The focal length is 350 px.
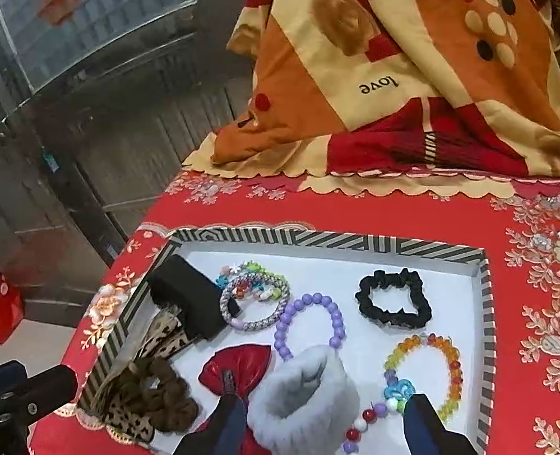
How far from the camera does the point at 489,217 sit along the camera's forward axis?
1.137ft

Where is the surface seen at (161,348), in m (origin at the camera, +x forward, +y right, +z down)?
(0.296, -0.113, 0.107)

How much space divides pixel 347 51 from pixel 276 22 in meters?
0.126

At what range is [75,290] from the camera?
1.585 meters

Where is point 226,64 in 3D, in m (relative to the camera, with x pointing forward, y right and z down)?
(0.708, -0.124, -0.371)

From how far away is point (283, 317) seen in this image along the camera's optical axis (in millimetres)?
296

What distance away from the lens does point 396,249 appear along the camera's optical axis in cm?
30.3

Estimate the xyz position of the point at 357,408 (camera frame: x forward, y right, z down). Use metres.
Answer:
(0.222, 0.056, 0.131)

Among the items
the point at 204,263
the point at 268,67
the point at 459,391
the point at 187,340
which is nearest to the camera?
the point at 459,391

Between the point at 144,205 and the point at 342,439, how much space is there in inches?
41.00

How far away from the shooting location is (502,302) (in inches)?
10.30

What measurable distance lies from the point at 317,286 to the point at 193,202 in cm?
27.2

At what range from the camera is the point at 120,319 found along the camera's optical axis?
0.314 m

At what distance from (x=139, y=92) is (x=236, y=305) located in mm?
733

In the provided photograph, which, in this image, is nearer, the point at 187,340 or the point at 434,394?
the point at 434,394

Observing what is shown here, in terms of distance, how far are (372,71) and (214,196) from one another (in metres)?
0.306

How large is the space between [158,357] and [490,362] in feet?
0.889

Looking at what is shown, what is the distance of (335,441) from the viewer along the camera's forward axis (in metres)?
0.206

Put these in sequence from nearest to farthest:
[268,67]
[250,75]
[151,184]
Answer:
[268,67], [250,75], [151,184]

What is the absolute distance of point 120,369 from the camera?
27.2 centimetres

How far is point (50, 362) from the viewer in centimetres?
146.8

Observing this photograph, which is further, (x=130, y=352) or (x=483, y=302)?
(x=130, y=352)

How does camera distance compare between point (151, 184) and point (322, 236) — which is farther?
point (151, 184)
